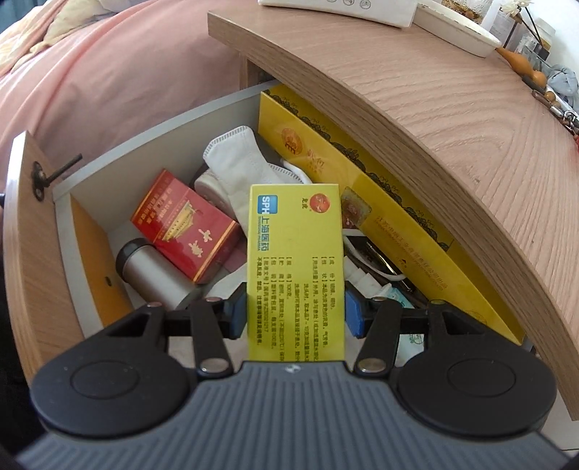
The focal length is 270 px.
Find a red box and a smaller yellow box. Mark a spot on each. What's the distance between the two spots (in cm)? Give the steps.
Red box: at (190, 230), depth ≈ 18.7 cm
Smaller yellow box: at (294, 237), depth ≈ 13.0 cm
Difference in the image plane ≈ 7.6 cm
Depth difference = 18.7 − 13.0 = 5.7 cm
Straight-line distance = √(difference in the image plane² + depth difference²) = √(7.6² + 5.7²) = 9.5 cm
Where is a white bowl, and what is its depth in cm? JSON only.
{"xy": [433, 17], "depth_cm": 18.9}
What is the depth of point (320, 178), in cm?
20.2
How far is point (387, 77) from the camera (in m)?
0.130
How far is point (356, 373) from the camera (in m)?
0.056
